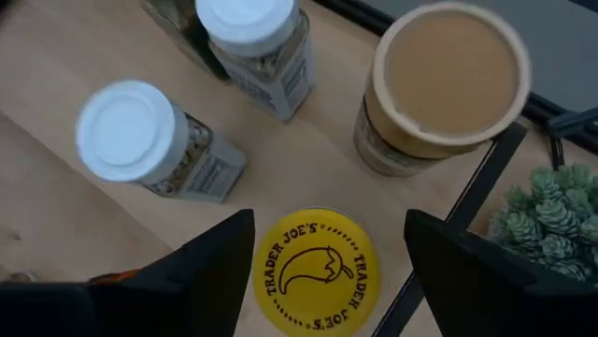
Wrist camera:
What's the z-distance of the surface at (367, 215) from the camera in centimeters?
21.6 centimeters.
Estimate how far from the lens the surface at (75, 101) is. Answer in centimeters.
25.0 centimeters.
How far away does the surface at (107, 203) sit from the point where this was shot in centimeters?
38.9 centimeters.
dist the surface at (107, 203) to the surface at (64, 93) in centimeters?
18.2 centimeters.
